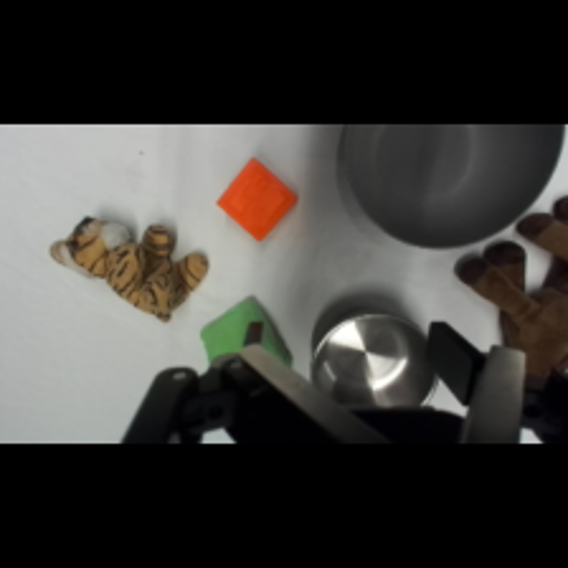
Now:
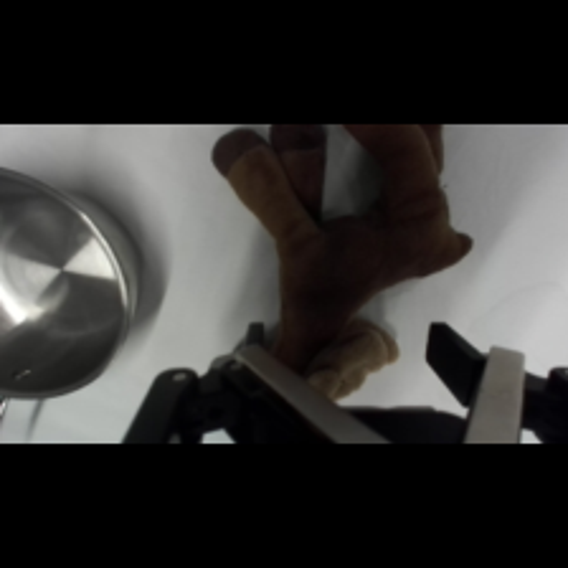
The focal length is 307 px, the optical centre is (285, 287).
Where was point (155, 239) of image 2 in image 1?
[417, 322]
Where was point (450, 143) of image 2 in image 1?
out of view
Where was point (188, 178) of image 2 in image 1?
[434, 286]
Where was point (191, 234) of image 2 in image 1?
[437, 315]
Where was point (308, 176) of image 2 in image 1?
[517, 275]
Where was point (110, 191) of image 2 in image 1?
[391, 302]
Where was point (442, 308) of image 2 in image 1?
out of view
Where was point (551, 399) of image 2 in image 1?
on the gripper
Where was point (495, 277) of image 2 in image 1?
out of view
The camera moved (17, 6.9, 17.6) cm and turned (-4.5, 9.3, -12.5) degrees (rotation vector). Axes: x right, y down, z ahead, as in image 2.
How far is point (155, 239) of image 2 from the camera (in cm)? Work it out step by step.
Same point in image 1: (417, 322)
Lens distortion: small
Without the rotation = (417, 322) rotated by (4.5, -9.3, 12.5) degrees = (354, 318)
Shift in x = 354 − 155 = 199 px
Pixels from centre = 354 − 285 = 69 px
Depth = (focal length × move right − pixels from centre × move ahead) / shift = (307 × 17 − 69 × 17.6) / 199 = (5219 − 1214.4) / 199 = 4004.6 / 199 = 20.1 cm
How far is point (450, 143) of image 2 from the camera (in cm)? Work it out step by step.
Same point in image 1: out of view, so can't triangulate
Estimated depth ≈ 18.9 cm
